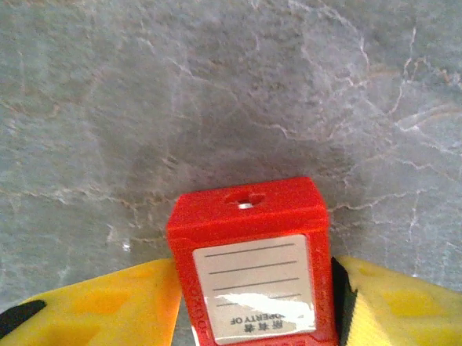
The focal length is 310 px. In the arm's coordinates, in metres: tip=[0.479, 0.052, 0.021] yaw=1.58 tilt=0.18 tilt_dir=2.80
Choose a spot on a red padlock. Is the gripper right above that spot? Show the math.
Red padlock: at (249, 272)
Spot straight below the gripper: (251, 272)
Error right in the picture ≈ -0.001 m
Error up in the picture ≈ 0.011 m
Picture right, in the arm's axes = (cos(yaw), sin(yaw)) = (cos(1.58), sin(1.58)) = (-0.009, 1.000)
Picture up, in the arm's axes = (-sin(yaw), cos(yaw)) = (-1.000, -0.009)
Move = error right × picture right + error up × picture up = -0.001 × (-0.009, 1.000) + 0.011 × (-1.000, -0.009) = (-0.011, -0.001) m
Goal = tip + move = (0.479, 0.052) + (-0.011, -0.001) = (0.468, 0.051) m
Length of the move = √((-0.011)² + (-0.001)²) = 0.011 m
Lined up (within 0.02 m)? 0.011 < 0.02, so yes
